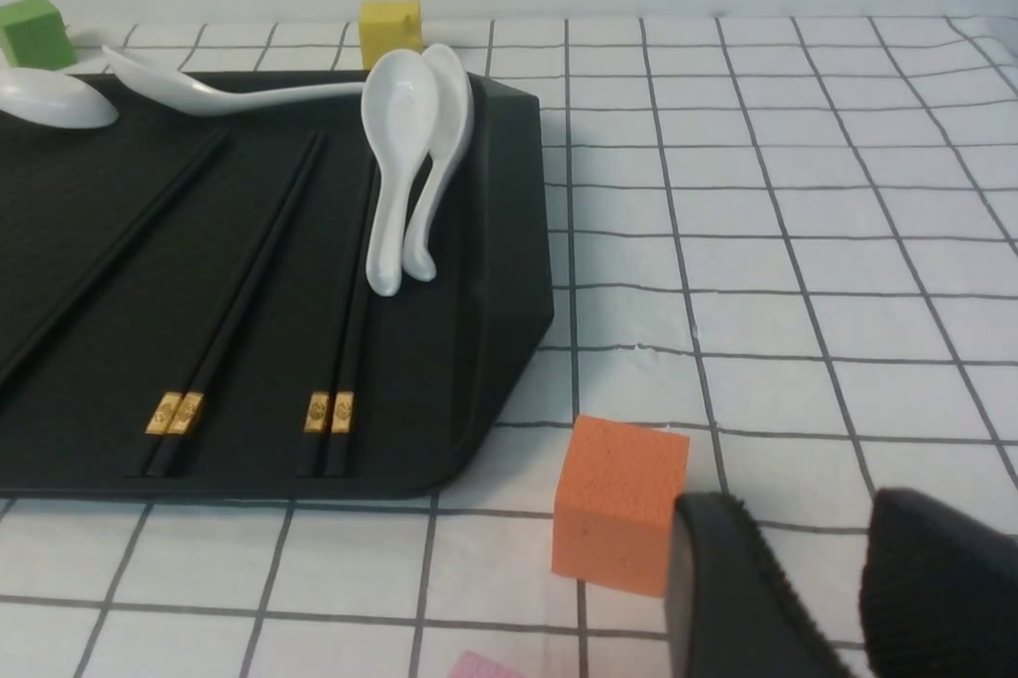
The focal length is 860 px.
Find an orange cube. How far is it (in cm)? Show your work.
Position in the image: (625, 462)
Edges: (601, 585), (633, 427)
Size in pixels = √((633 - 601)² + (585 - 427)²) = 161 px
True size ≈ 5.0 cm
Distance = focal length × true size / size in pixels = 860 × 5.0 / 161 = 26.7 cm
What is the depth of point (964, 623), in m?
0.089
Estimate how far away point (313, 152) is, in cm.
48.6
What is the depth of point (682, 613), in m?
0.090
